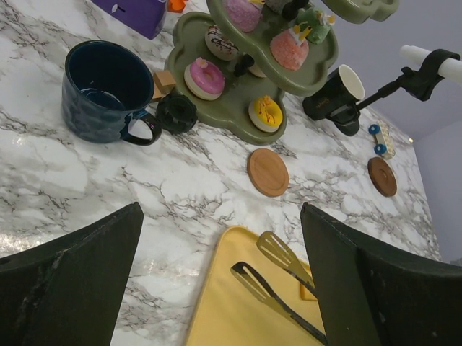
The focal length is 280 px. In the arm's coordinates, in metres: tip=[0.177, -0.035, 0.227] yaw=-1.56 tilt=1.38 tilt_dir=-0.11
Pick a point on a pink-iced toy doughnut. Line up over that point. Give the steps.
Pink-iced toy doughnut: at (204, 78)
Spot straight below the gripper: (118, 268)
Gap right in the image ≈ 0.071 m
Gap up in the image ≈ 0.290 m
Image right, in the arm's axes = (cos(yaw), sin(yaw)) = (cos(-1.56), sin(-1.56)) = (0.011, -1.000)
Image up, in the arm's axes = (-sin(yaw), cos(yaw)) = (1.000, 0.011)
Move = gap right × image right + gap up × image up = 0.071 × (0.011, -1.000) + 0.290 × (1.000, 0.011) = (0.291, -0.068) m
Target = tip + move = (0.177, -0.035) + (0.291, -0.068) = (0.468, -0.103) m
Length of the move = √(0.291² + (-0.068)²) = 0.299 m
Lined up before the move (within 0.02 m)? 0.299 ≥ 0.02, so no
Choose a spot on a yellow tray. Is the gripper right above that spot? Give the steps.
Yellow tray: at (228, 318)
Spot straight below the gripper: (118, 268)
Gap right in the image ≈ 0.144 m
Gap up in the image ≈ -0.050 m
Image right, in the arm's axes = (cos(yaw), sin(yaw)) = (cos(-1.56), sin(-1.56)) = (0.011, -1.000)
Image up, in the arm's axes = (-sin(yaw), cos(yaw)) = (1.000, 0.011)
Move = gap right × image right + gap up × image up = 0.144 × (0.011, -1.000) + (-0.050) × (1.000, 0.011) = (-0.048, -0.145) m
Target = tip + move = (0.177, -0.035) + (-0.048, -0.145) = (0.129, -0.180) m
Length of the move = √((-0.048)² + (-0.145)²) = 0.153 m
Lined up (within 0.02 m)? 0.153 ≥ 0.02, so no
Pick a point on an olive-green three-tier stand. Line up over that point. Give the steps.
Olive-green three-tier stand: at (225, 112)
Spot straight below the gripper: (118, 268)
Gap right in the image ≈ 0.126 m
Gap up in the image ≈ 0.267 m
Image right, in the arm's axes = (cos(yaw), sin(yaw)) = (cos(-1.56), sin(-1.56)) = (0.011, -1.000)
Image up, in the arm's axes = (-sin(yaw), cos(yaw)) = (1.000, 0.011)
Move = gap right × image right + gap up × image up = 0.126 × (0.011, -1.000) + 0.267 × (1.000, 0.011) = (0.268, -0.123) m
Target = tip + move = (0.177, -0.035) + (0.268, -0.123) = (0.445, -0.158) m
Length of the move = √(0.268² + (-0.123)²) = 0.295 m
Lined up before the move (within 0.02 m)? 0.295 ≥ 0.02, so no
